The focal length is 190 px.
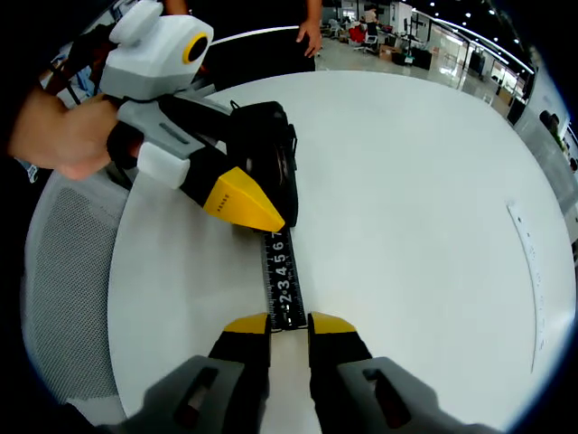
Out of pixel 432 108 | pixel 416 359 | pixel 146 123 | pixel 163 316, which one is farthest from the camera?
pixel 432 108

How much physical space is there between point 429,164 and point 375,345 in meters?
0.21

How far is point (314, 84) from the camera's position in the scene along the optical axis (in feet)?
1.02

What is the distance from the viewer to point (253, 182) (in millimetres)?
111

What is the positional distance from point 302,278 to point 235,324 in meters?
0.07

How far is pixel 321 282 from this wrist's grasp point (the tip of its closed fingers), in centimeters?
2.8

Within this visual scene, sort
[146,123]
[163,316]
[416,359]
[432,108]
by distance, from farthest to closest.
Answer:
[432,108] → [163,316] → [416,359] → [146,123]

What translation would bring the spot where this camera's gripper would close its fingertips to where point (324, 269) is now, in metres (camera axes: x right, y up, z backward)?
(0.021, 0.026, -0.018)

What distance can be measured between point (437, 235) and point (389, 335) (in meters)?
0.10

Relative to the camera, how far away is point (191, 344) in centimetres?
12.1

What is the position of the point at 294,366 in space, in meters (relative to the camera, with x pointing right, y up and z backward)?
(0.002, -0.104, -0.110)

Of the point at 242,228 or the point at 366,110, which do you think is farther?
the point at 366,110

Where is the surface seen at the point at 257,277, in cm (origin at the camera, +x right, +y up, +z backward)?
(-2.8, -4.3, -14.6)

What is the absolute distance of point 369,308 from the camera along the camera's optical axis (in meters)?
0.12

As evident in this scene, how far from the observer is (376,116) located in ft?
0.78

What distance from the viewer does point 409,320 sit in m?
0.12

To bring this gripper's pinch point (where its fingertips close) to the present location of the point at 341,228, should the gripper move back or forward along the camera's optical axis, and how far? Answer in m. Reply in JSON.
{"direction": "forward", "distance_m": 0.033}

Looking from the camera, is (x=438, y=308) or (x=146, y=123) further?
(x=438, y=308)

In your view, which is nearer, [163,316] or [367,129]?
[163,316]

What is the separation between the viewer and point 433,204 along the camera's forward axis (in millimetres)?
159

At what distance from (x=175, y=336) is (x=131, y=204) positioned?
207mm

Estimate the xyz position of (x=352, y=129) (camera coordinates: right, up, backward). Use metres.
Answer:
(0.079, 0.124, -0.223)

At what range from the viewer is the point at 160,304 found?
0.14 meters

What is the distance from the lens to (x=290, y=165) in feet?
0.40

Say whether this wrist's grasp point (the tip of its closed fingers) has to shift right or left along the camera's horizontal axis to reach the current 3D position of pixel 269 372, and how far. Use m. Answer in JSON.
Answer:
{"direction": "left", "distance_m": 0.021}

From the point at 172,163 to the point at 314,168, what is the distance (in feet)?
0.47
